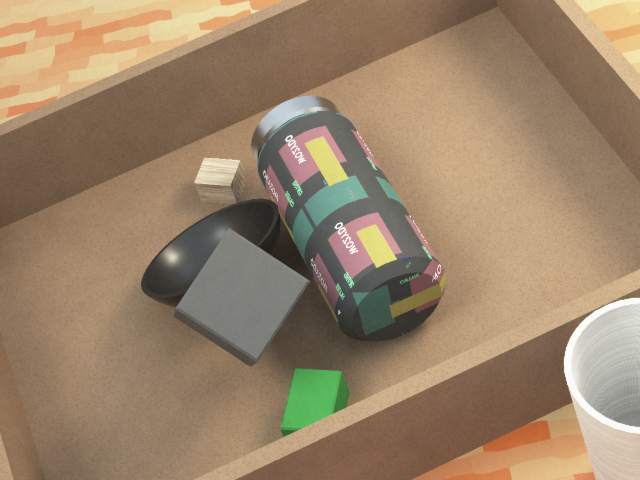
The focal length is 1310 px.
Question: What's the minimum gripper opening that fits around the block at 220,180? (in cm) A rough figure will do.
Answer: Approximately 3 cm.

Question: gripper aperture needed for the jar? (in cm) A rough figure will do.
Answer: Approximately 6 cm.

Question: Roughly how long would you say the jar is? (in cm) A rough figure will do.
Answer: Approximately 16 cm.

